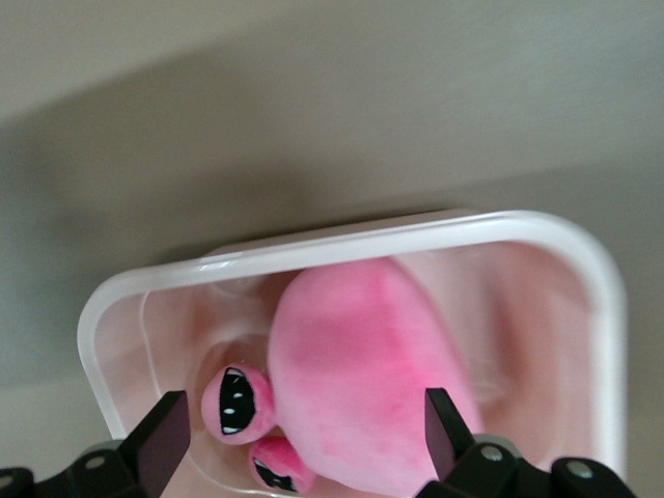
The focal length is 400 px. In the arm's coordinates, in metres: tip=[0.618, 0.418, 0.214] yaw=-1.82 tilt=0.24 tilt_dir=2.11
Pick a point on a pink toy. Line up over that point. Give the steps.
Pink toy: at (360, 341)
Where the gripper would land: (360, 250)
Offset right in the picture ≈ 0.012 m
Offset up in the picture ≈ -0.030 m
Picture right, in the arm's axes = (cos(yaw), sin(yaw)) = (cos(-1.82), sin(-1.82)) = (-0.247, -0.969)
Picture up, in the arm's axes = (-sin(yaw), cos(yaw)) = (0.969, -0.247)
Move = offset right · picture right + offset up · picture up = 0.012 · (-0.247, -0.969) + (-0.030) · (0.969, -0.247) = (-0.032, -0.004) m
Target = tip + move = (0.618, 0.418) + (-0.032, -0.004) = (0.586, 0.414) m
Length of the move = √((-0.032)² + (-0.004)²) = 0.032 m
Lined up before the move (within 0.02 m)? 0.032 ≥ 0.02, so no
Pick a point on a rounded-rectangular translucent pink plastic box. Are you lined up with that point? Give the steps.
Rounded-rectangular translucent pink plastic box: at (526, 289)
Where the gripper would land: (360, 250)
Offset right in the picture ≈ 0.140 m
Offset up in the picture ≈ -0.023 m
Picture right, in the arm's axes = (cos(yaw), sin(yaw)) = (cos(-1.82), sin(-1.82)) = (-0.247, -0.969)
Picture up, in the arm's axes = (-sin(yaw), cos(yaw)) = (0.969, -0.247)
Move = offset right · picture right + offset up · picture up = 0.140 · (-0.247, -0.969) + (-0.023) · (0.969, -0.247) = (-0.057, -0.130) m
Target = tip + move = (0.618, 0.418) + (-0.057, -0.130) = (0.561, 0.288) m
Length of the move = √((-0.057)² + (-0.130)²) = 0.142 m
Lined up (within 0.02 m)? 0.142 ≥ 0.02, so no
